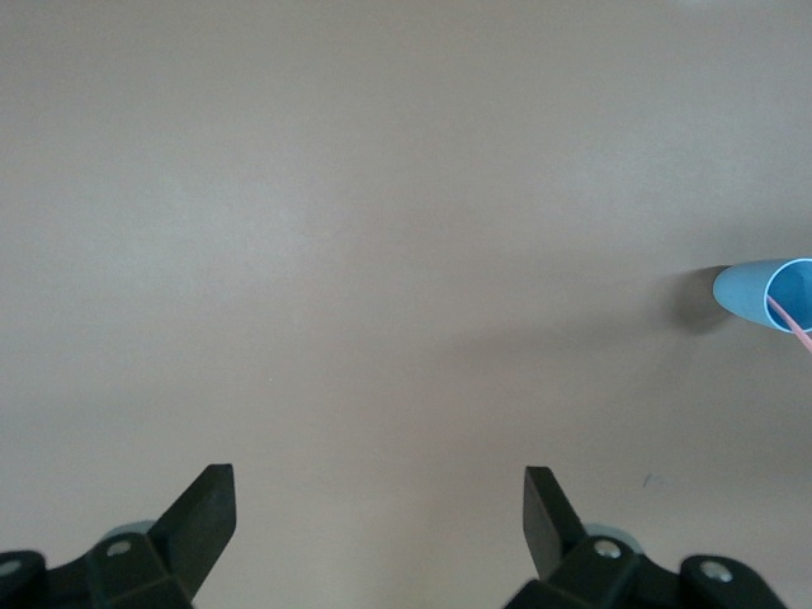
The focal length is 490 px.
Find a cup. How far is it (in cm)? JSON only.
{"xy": [760, 293], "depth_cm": 50.5}
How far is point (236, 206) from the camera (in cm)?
57.4
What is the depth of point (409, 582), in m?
0.642
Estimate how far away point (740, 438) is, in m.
0.626
